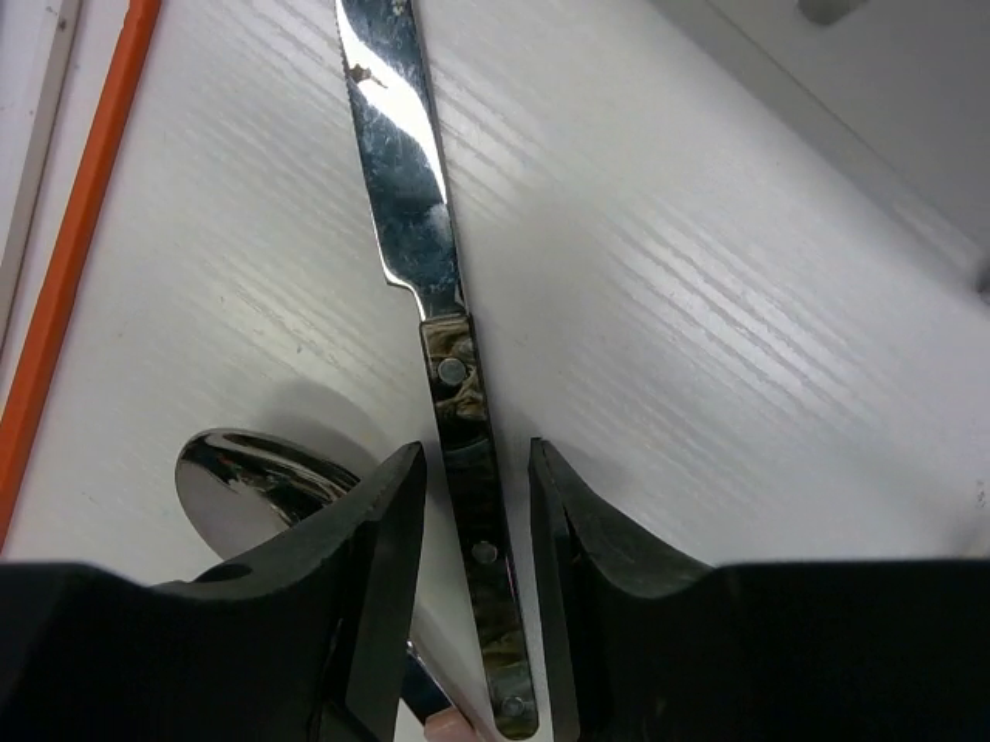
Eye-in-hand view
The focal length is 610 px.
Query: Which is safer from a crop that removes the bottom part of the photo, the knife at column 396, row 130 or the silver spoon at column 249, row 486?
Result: The knife.
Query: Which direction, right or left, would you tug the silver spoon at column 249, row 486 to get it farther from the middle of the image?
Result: Left.
